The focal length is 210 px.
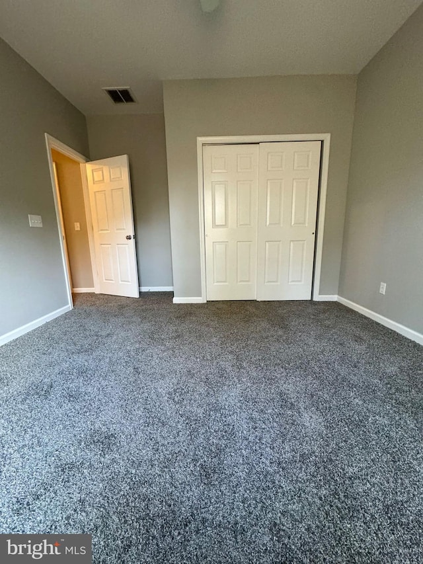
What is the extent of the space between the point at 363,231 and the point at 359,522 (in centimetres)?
255

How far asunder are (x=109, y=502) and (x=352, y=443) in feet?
3.20

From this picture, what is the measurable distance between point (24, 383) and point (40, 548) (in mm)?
1041

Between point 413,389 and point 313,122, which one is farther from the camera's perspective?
point 313,122

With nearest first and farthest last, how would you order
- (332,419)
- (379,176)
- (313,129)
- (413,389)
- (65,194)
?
(332,419) → (413,389) → (379,176) → (313,129) → (65,194)

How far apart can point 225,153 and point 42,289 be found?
2.70 m

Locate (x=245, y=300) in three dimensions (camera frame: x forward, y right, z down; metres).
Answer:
(3.04, 0.48, 0.26)

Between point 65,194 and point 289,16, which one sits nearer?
point 289,16

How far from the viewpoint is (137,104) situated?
3.10 meters

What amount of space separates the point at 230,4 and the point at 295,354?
282cm

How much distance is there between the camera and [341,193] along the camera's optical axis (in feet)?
8.91

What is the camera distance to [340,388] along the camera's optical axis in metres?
1.28

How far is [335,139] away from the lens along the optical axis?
261 centimetres

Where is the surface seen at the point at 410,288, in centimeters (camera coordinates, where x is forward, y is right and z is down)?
(189, 175, 6)

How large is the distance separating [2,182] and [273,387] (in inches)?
112

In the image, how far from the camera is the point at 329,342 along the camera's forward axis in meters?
1.83

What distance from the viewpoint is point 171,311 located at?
2695 mm

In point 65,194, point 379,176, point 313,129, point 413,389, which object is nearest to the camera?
point 413,389

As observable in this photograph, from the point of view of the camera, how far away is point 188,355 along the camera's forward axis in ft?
5.50

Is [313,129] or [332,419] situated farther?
[313,129]

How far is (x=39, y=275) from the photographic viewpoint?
237 centimetres

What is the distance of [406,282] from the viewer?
1.93 metres

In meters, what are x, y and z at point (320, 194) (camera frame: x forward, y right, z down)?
(2.73, 1.39, -1.12)
